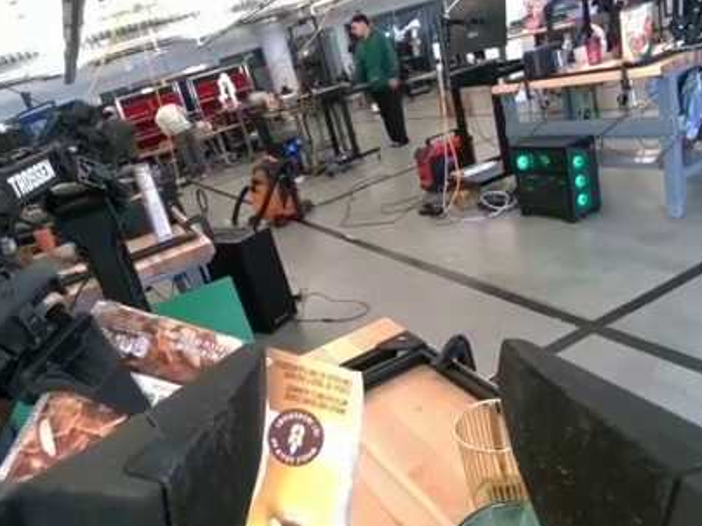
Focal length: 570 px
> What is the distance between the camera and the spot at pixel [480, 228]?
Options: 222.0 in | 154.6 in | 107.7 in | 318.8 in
154.6 in
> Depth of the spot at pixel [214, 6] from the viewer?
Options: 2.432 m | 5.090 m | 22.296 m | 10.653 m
5.090 m
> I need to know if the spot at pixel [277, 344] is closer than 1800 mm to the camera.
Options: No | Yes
No
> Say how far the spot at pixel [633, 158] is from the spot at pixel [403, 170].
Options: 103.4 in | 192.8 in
103.4 in
